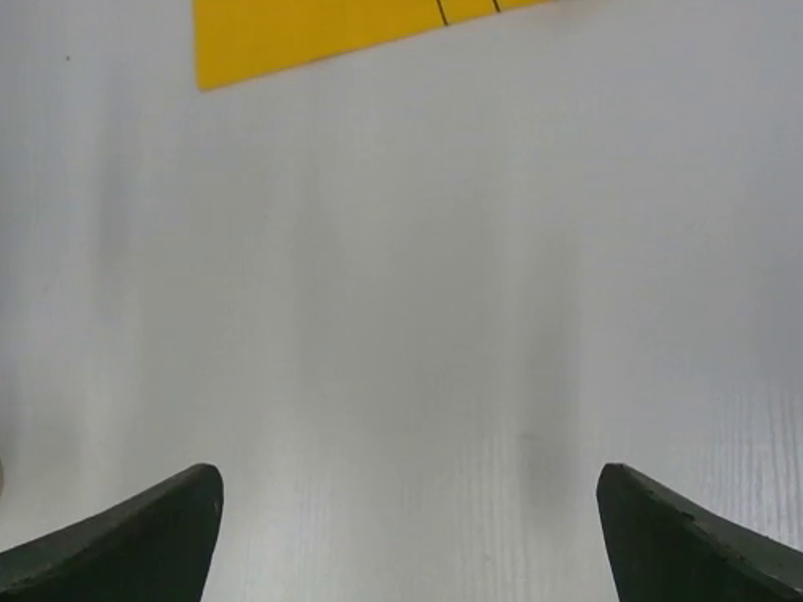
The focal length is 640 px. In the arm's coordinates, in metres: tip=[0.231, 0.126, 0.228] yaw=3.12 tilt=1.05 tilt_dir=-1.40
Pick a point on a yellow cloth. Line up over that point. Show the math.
Yellow cloth: pixel (252, 31)
Spot straight below the gripper: (531, 475)
Error right in the picture ~ -0.184 m
Error up in the picture ~ 0.300 m
Picture right, in the arm's axes = (cos(yaw), sin(yaw)) = (cos(3.12), sin(3.12)) = (-1.000, 0.022)
Picture up, in the arm's axes = (-sin(yaw), cos(yaw)) = (-0.022, -1.000)
Move = error right * picture right + error up * picture up = -0.184 * (-1.000, 0.022) + 0.300 * (-0.022, -1.000) = (0.177, -0.304) m
Target = tip + move = (0.231, 0.126) + (0.177, -0.304) = (0.408, -0.178) m
Distance to move = sqrt(0.177**2 + (-0.304)**2) = 0.352 m
Lined up before moving (within 0.02 m)? 0.352 >= 0.02, so no
